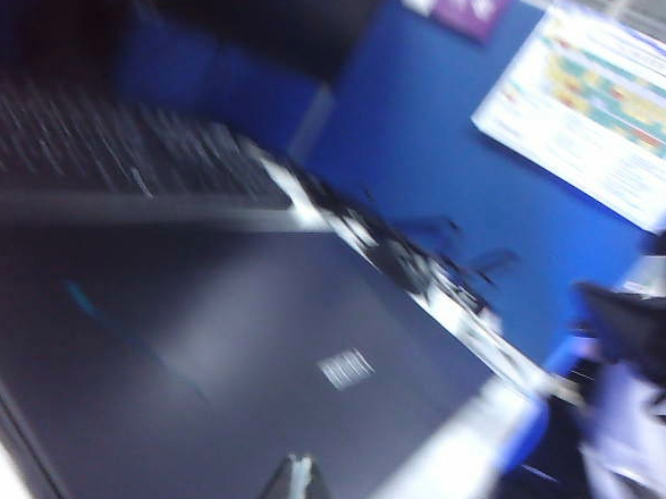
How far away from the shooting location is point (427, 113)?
0.858 m

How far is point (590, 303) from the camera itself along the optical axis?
1.240 feet

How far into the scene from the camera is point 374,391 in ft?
1.087

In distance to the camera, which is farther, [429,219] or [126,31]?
[429,219]

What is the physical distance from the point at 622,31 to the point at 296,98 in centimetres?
50.0

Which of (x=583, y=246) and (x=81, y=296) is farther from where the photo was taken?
(x=583, y=246)

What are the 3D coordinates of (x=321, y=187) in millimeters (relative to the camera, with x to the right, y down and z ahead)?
(-15, -84, 703)

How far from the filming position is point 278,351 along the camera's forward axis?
315mm

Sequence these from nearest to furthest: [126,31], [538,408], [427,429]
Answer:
1. [427,429]
2. [126,31]
3. [538,408]

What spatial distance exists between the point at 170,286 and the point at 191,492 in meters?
0.138

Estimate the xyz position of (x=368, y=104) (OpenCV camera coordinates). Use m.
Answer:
(0.062, -0.255, 0.911)

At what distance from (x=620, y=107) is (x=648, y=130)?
51 mm

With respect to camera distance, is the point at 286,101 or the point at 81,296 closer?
the point at 81,296

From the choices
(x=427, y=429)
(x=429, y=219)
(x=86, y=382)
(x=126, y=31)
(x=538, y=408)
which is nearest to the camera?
(x=86, y=382)

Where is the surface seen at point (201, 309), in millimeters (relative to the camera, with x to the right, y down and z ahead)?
(-78, 36, 310)

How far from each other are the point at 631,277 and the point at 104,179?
0.684 meters

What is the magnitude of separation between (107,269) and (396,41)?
728mm

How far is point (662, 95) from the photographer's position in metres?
0.692

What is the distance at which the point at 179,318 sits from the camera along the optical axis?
0.960 ft

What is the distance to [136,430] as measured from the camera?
0.216 meters

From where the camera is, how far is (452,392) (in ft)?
1.260

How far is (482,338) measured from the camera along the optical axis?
66.5cm

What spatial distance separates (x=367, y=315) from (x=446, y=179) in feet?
1.600
